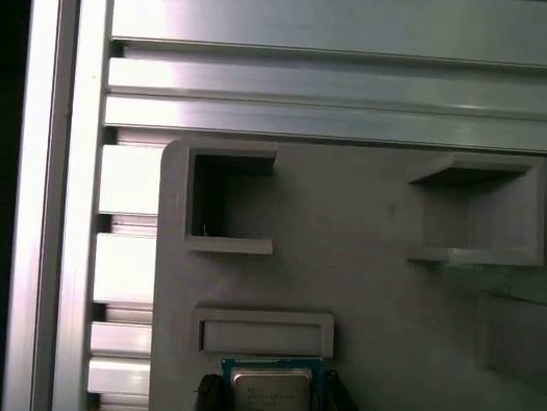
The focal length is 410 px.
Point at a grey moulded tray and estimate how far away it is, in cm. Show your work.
Position in the image: (482, 199)
Edges: (420, 206), (543, 211)
Size in pixels = √((543 - 420)² + (211 - 206)²) = 123 px
Real size ≈ 4.8 cm
Distance from the camera = focal length · real size / size in pixels = 410 · 4.8 / 123 = 16.0 cm
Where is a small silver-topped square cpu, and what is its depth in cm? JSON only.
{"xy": [272, 397], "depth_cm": 14.3}
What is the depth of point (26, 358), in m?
0.185
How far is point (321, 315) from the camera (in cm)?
17.0
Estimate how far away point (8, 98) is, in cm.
104.3
